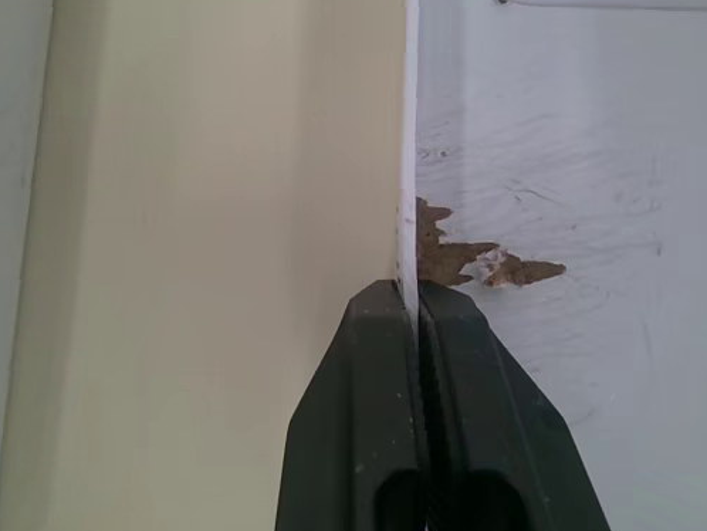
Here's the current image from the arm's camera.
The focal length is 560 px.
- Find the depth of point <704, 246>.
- Roughly 0.115 m.
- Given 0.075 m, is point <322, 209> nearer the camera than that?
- No.
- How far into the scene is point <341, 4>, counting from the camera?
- Roughly 0.114 m.
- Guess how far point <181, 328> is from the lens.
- Roughly 0.113 m.
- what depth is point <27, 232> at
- Roughly 0.111 m.
